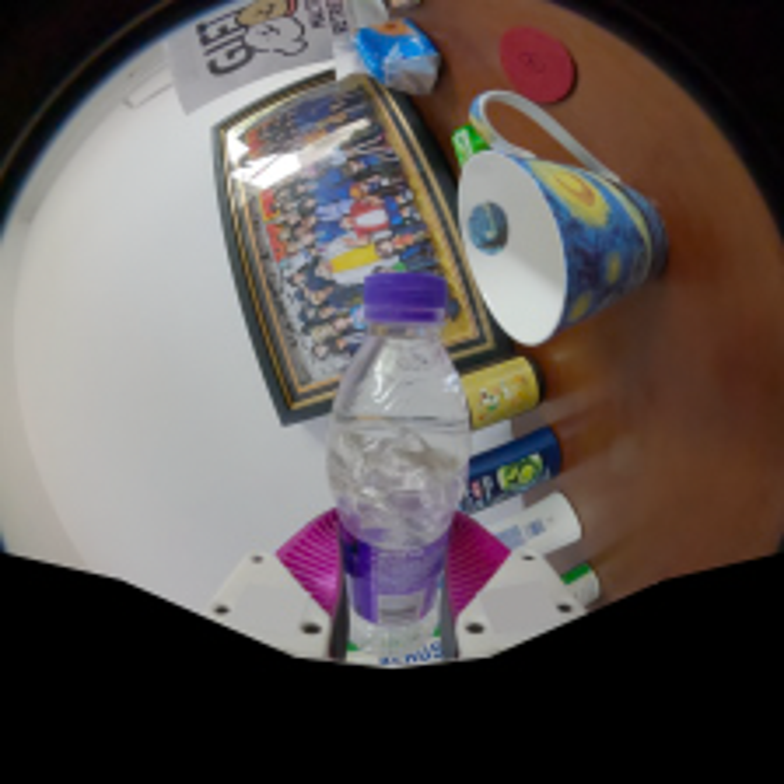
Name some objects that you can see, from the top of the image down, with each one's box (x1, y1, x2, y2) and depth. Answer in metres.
- framed group photo: [214, 70, 511, 424]; 0.360 m
- blue ceramic mug: [458, 91, 668, 346]; 0.129 m
- green packet: [452, 126, 490, 164]; 0.227 m
- yellow cylindrical container: [462, 357, 542, 430]; 0.322 m
- dark blue cylindrical container: [462, 427, 564, 514]; 0.330 m
- white cylindrical container: [486, 494, 581, 556]; 0.317 m
- white cylindrical container: [560, 564, 602, 606]; 0.260 m

